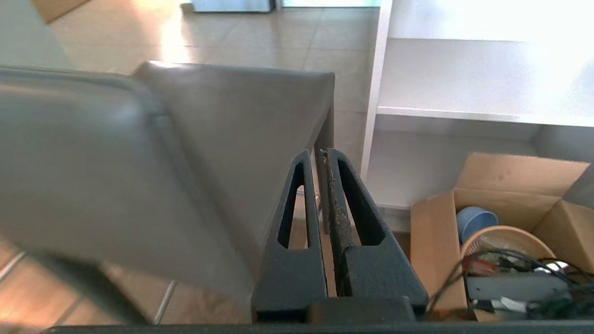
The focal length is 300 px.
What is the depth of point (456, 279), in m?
0.611
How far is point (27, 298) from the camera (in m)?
0.895
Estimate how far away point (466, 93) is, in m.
0.641
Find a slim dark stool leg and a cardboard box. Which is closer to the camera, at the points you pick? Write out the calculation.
Slim dark stool leg: pixel (81, 274), depth ≈ 46.9 cm
Cardboard box: pixel (514, 184), depth ≈ 67.5 cm
Depths: 46.9 < 67.5
Answer: slim dark stool leg
